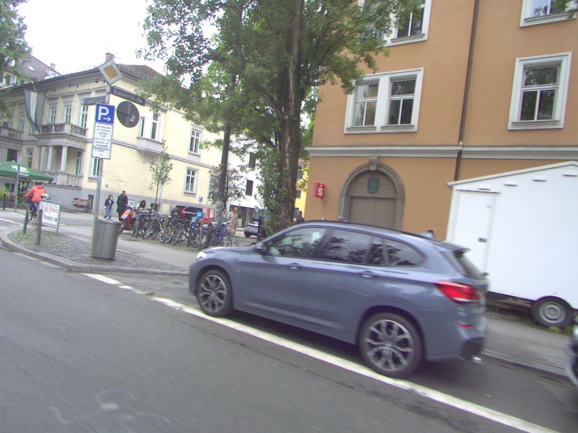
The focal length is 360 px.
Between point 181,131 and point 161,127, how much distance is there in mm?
2687

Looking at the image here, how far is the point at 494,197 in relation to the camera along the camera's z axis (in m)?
7.33

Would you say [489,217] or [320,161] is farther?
[320,161]

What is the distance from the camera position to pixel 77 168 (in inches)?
1226

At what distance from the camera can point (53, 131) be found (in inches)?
1180

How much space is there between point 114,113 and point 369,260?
22.8ft

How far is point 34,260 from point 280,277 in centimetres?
629

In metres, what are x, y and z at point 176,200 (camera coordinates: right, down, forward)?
(-10.49, -1.45, 33.58)

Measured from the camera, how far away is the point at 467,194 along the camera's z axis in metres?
7.64

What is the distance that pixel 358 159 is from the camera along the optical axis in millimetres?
16392

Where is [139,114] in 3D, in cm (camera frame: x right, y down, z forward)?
(-372, -247, 913)

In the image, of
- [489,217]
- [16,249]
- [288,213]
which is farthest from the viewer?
[288,213]

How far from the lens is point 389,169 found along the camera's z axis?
1539cm

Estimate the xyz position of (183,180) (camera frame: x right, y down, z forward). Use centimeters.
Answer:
(-997, -325, 3416)

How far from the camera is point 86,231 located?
14.3 metres

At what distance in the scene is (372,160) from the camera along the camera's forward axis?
15661mm

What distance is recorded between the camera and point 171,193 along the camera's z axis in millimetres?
33160

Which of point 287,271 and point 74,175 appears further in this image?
point 74,175

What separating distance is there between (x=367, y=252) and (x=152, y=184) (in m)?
30.2

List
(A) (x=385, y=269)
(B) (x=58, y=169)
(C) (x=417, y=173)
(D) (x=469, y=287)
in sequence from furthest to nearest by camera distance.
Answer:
(B) (x=58, y=169), (C) (x=417, y=173), (A) (x=385, y=269), (D) (x=469, y=287)

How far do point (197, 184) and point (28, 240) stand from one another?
86.2 ft

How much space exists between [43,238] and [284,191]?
23.5 ft
